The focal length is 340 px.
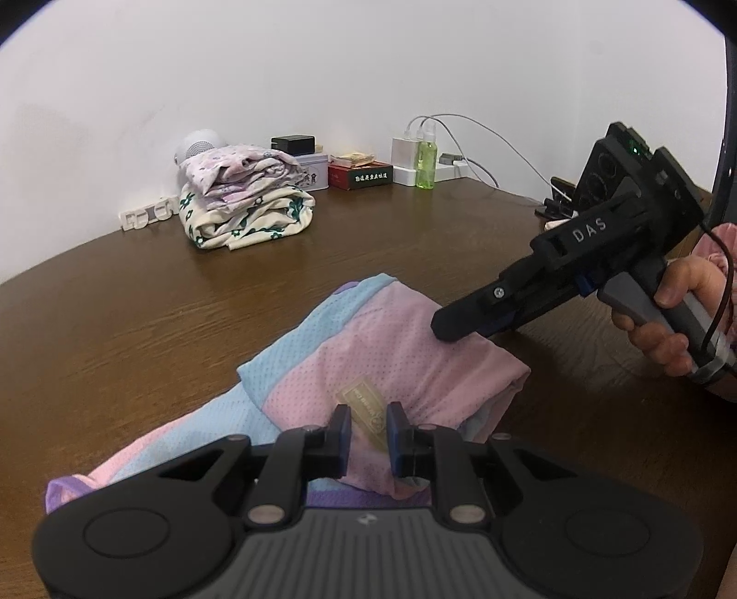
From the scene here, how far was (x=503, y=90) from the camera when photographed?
70.2cm

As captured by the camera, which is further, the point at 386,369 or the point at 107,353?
the point at 107,353

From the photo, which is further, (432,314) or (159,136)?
(159,136)

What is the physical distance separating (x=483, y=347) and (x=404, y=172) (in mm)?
490

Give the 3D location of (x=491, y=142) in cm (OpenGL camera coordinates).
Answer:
(33.3, 51.7, -78.4)

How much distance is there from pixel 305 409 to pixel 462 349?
9.0 cm

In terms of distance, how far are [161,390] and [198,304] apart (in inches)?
3.87

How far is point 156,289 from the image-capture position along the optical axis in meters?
0.286

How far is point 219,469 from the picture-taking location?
0.243ft

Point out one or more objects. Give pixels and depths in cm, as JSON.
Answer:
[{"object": "brown desk", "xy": [138, 295], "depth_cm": 27.7}, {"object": "tan label", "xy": [364, 400], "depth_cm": 16.3}]

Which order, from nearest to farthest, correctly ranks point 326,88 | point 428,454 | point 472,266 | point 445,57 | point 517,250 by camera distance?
point 428,454 < point 472,266 < point 517,250 < point 326,88 < point 445,57

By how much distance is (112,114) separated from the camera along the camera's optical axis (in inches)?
13.07

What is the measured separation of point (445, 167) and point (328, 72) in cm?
30.4

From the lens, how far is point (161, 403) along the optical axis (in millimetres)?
182

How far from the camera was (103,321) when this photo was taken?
24.3 cm

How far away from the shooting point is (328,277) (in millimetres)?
304

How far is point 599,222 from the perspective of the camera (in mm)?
133

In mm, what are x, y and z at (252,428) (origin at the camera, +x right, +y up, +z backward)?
(-59, -48, -163)
